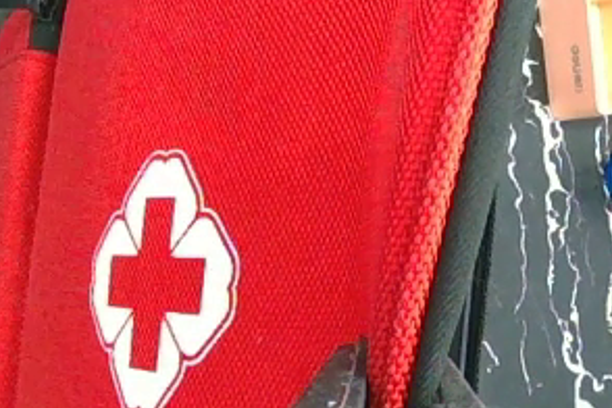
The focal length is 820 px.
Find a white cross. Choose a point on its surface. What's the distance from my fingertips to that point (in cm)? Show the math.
Where the fingertips would meet: at (395, 363), depth: about 14.9 cm
White cross: at (159, 288), depth: about 19.5 cm
Ahead = object depth - fingertip depth = 19.5 - 14.9 = 4.6 cm
Right of the fingertips: about -5.7 cm
Down from the fingertips: about -1.2 cm
Total distance = sqrt(ahead^2 + right^2 + down^2) = sqrt(4.6^2 + (-5.7)^2 + (-1.2)^2) = 7.4 cm
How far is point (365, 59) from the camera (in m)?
0.149
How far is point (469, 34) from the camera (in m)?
0.122
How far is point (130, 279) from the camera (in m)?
0.205
